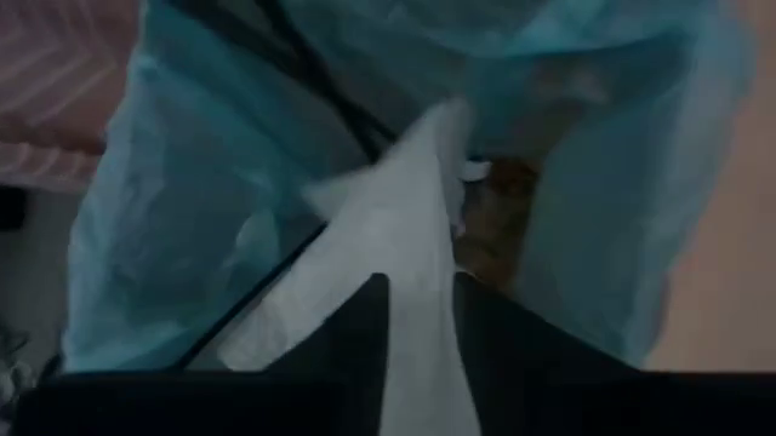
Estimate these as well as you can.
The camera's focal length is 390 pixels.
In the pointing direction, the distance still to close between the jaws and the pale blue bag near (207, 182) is 6.8 cm.
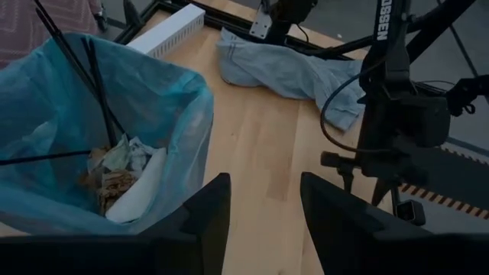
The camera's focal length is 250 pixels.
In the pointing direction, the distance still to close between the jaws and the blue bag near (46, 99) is 17.2 cm.
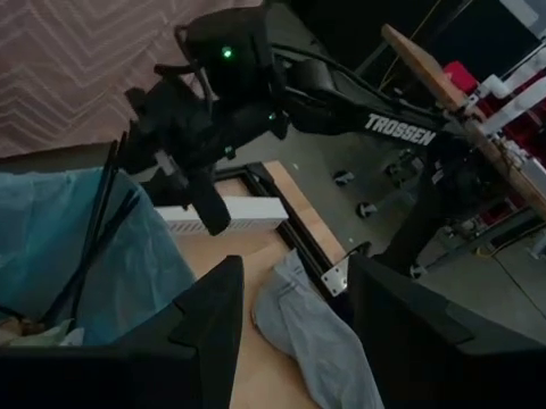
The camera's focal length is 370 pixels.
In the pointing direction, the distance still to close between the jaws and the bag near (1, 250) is 14.6 cm.
